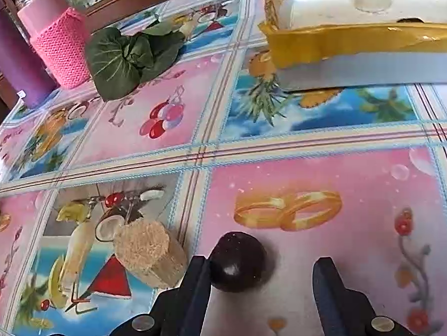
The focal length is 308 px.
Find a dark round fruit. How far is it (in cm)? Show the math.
Location: (238, 261)
Edges: (231, 292), (251, 234)
Span in the image = √((251 - 231)² + (292 - 234)²) = 61 px
Actual span ≈ 2.6 cm
Depth = focal length · actual span / span in the image = 308 · 2.6 / 61 = 13.1 cm
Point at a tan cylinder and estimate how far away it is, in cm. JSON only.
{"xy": [149, 252], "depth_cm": 13.2}
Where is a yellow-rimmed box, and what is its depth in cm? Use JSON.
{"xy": [429, 44], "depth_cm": 14.9}
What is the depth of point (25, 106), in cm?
41.3
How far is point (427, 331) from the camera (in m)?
0.099
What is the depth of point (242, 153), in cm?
18.4
